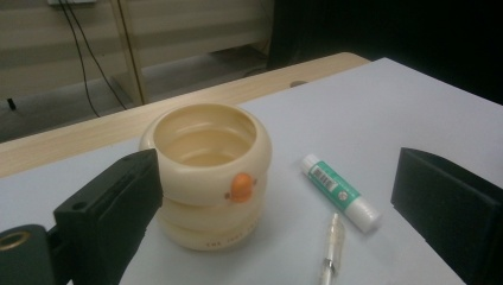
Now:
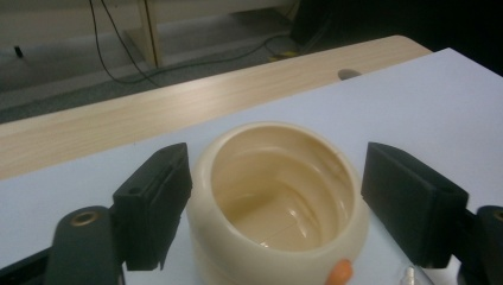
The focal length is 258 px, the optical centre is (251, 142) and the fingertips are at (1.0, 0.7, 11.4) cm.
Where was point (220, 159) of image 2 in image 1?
[162, 132]
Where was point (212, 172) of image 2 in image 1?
[154, 136]
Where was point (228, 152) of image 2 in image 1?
[169, 129]
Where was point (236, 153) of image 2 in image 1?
[177, 130]
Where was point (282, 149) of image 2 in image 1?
[214, 122]
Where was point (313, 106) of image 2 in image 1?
[264, 107]
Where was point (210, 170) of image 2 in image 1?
[152, 135]
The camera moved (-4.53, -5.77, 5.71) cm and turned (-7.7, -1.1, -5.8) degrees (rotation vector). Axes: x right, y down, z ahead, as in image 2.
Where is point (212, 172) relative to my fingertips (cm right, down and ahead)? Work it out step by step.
Same point in image 1: (154, 136)
Lens distortion: small
With the camera's turn undone = (154, 136) rotated by (7.7, 1.1, 5.8) degrees = (161, 92)
Disparity in y = 92 - 172 = -80 px
Pixels from centre = 92 - 142 = -50 px
Depth = (focal length · move down - pixels from centre · move ahead) / disparity = (258 · (-5.77) - (-50) · 5.71) / (-80) = (-1488.66 - (-285.5)) / (-80) = -1203.16 / (-80) = 15.0 cm
Right of the camera = (x - centre x) · depth / focal length = (212 - 251) · 15.0 / 258 = -2.3 cm
Down from the camera = (y - centre y) · depth / focal length = (172 - 142) · 15.0 / 258 = 1.7 cm
Offset = (right, down, depth) - fingertips = (-2.3, 1.7, 15.0) - (1.0, 0.7, 11.4) = (-3.3, 1.0, 3.6) cm
Between the fingers? no
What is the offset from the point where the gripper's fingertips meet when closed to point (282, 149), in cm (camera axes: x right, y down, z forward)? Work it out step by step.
Same point in image 1: (214, 122)
Lens distortion: small
With the camera's turn undone = (214, 122) rotated by (7.7, 1.1, 5.8) degrees = (222, 83)
Disparity in y = 83 - 149 = -66 px
Pixels from centre = 83 - 142 = -59 px
Depth = (focal length · move down - pixels from centre · move ahead) / disparity = (258 · (-5.77) - (-59) · 5.71) / (-66) = (-1488.66 - (-336.89)) / (-66) = -1151.77 / (-66) = 17.5 cm
Right of the camera = (x - centre x) · depth / focal length = (282 - 251) · 17.5 / 258 = 2.1 cm
Down from the camera = (y - centre y) · depth / focal length = (149 - 142) · 17.5 / 258 = 0.5 cm
Offset = (right, down, depth) - fingertips = (2.1, 0.5, 17.5) - (1.0, 0.7, 11.4) = (1.1, -0.2, 6.1) cm
Between the fingers? no
